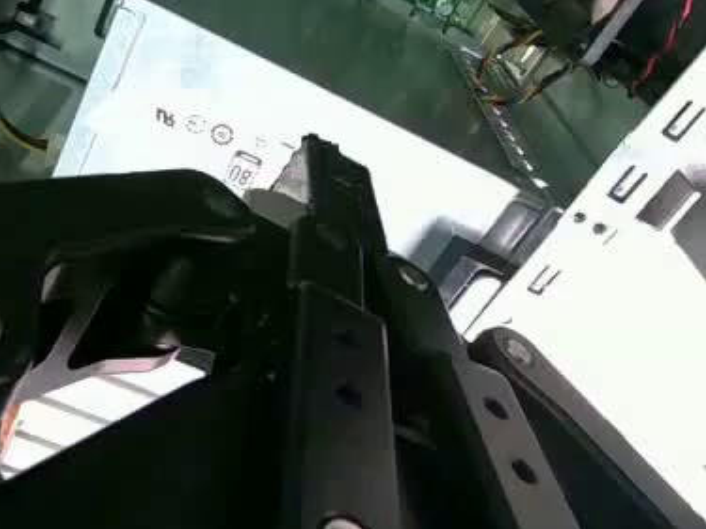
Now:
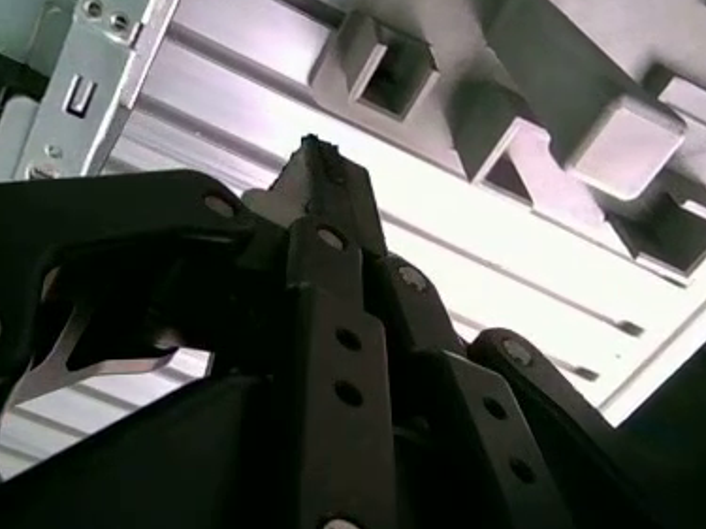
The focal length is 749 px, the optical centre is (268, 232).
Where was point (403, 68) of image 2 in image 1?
hidden
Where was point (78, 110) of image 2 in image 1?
[537, 289]
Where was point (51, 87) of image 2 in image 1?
[521, 273]
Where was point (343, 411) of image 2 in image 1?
on the gripper
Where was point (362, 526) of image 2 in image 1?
on the gripper
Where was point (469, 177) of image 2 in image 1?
out of view
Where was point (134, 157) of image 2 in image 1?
hidden
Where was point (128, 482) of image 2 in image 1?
on the gripper
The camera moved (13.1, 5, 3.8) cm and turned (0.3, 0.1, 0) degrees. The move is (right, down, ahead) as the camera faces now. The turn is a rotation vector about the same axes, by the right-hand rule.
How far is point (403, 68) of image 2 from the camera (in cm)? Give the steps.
In image 1: hidden, so can't triangulate
Depth ≈ 33.4 cm
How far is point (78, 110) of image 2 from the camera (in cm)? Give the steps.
In image 1: (537, 289)
Lens distortion: small
Corrected for the turn = (537, 289) rotated by (-0.3, -0.1, 0) degrees = (536, 293)
Shift in x = 536 - 78 = 458 px
Pixels from centre = 536 - 268 = 268 px
Depth = (focal length · move right - pixels from centre · move ahead) / shift = (749 · 13.1 - 268 · 3.8) / 458 = (9811.9 - 1018.4) / 458 = 8793.5 / 458 = 19.2 cm
